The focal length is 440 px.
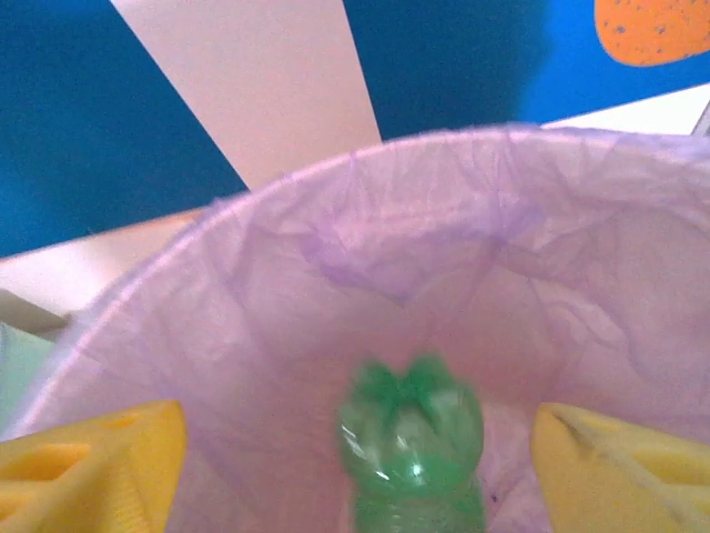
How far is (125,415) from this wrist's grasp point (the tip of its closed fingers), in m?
0.047

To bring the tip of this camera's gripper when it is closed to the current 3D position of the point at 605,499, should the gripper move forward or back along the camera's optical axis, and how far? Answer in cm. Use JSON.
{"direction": "back", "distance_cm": 2.5}

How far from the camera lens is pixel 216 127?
12.56 inches

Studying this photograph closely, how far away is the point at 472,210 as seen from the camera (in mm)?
154

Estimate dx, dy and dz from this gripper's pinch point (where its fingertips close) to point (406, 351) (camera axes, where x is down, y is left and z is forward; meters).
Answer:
(0.010, -0.026, 0.132)

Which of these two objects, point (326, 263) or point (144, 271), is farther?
point (326, 263)

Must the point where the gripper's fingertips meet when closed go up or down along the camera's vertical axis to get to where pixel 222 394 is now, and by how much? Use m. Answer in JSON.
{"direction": "down", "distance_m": 0.020}

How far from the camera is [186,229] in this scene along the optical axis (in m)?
0.149

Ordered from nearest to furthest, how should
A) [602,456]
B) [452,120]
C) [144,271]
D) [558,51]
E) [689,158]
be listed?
[602,456] → [689,158] → [144,271] → [558,51] → [452,120]

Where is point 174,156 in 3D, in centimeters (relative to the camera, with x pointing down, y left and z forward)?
(-8.6, 13.9, 33.9)

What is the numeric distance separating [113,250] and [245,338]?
0.331 m

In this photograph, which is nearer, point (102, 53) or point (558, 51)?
point (102, 53)

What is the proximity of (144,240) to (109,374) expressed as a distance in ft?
1.049

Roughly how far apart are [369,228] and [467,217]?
0.115 ft

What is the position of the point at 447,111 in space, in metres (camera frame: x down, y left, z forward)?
(-0.115, -0.071, 0.324)

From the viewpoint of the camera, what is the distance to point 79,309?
0.542m

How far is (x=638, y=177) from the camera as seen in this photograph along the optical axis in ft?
0.410

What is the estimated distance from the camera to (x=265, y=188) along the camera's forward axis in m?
0.148

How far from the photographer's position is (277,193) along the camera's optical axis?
0.148 meters

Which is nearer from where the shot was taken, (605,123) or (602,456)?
(602,456)

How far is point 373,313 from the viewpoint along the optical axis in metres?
0.198

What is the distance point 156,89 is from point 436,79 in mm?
188

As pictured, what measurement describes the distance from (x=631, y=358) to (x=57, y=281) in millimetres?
538

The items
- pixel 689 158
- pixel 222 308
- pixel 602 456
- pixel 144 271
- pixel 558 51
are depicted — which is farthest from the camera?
pixel 558 51

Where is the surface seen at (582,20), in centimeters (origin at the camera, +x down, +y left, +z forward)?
(-15.4, -14.4, 27.0)

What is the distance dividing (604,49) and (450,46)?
10.6 cm

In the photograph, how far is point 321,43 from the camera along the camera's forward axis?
0.270 m
